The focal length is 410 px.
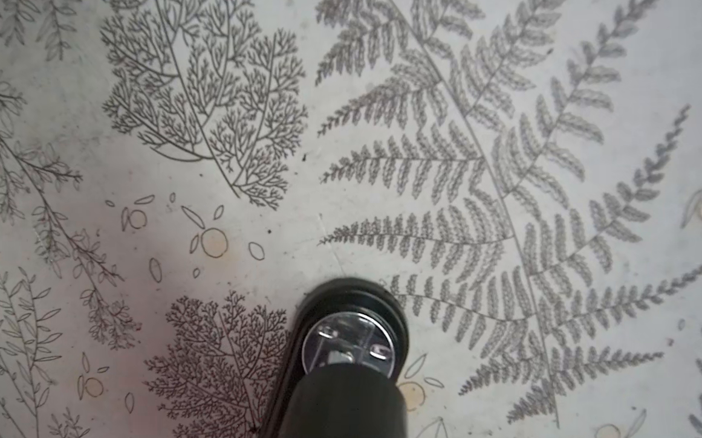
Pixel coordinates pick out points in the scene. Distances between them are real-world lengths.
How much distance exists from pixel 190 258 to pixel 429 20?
0.313ft

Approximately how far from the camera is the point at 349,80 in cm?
11.7

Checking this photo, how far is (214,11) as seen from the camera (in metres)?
0.113

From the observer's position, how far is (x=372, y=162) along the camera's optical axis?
0.401 ft

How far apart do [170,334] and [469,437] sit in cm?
10.9

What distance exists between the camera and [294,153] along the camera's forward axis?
0.397ft

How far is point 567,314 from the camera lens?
132mm

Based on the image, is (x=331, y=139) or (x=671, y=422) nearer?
(x=331, y=139)

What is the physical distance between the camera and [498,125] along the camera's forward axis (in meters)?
0.121

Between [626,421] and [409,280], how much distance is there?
86mm

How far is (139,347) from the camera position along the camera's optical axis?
13.3 centimetres

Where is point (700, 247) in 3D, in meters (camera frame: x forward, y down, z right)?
(0.129, 0.008, 0.099)

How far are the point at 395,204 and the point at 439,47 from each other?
0.041 meters

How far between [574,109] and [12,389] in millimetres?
208

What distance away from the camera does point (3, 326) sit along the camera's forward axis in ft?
0.428

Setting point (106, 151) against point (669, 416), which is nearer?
point (106, 151)

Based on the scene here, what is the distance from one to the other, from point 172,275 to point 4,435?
10.0 centimetres

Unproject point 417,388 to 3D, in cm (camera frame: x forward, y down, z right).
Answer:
(13.7, 5.4, 2.2)

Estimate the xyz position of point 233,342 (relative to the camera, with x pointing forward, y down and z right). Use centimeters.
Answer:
(13.3, 4.0, -4.1)

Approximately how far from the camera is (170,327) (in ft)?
0.431
